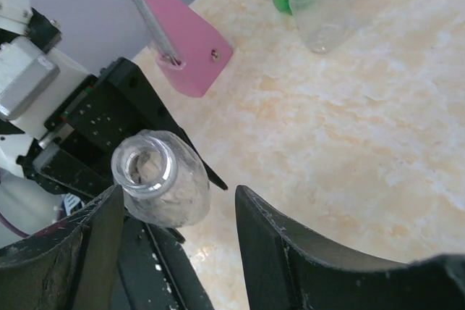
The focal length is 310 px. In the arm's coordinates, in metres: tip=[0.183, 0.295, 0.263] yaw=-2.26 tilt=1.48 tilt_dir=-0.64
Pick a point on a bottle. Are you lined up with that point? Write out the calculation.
Bottle: at (157, 164)
Where the gripper would land if lowered vertically: (298, 285)
Error right in the image ≈ -0.009 m
Error up in the image ≈ 0.014 m
Image right, in the arm's axes = (cos(yaw), sin(yaw)) = (cos(-2.26), sin(-2.26)) = (-0.636, -0.772)
Image up, in the arm's axes = (-sin(yaw), cos(yaw)) = (0.772, -0.636)
Move = error right · image right + error up · image up = -0.009 · (-0.636, -0.772) + 0.014 · (0.772, -0.636) = (0.017, -0.002) m
Goal = tip + move = (0.183, 0.295) + (0.017, -0.002) = (0.200, 0.293) m
Length of the move = √(0.017² + (-0.002)²) = 0.017 m
Lined up (within 0.02 m)? 0.017 < 0.02, so yes
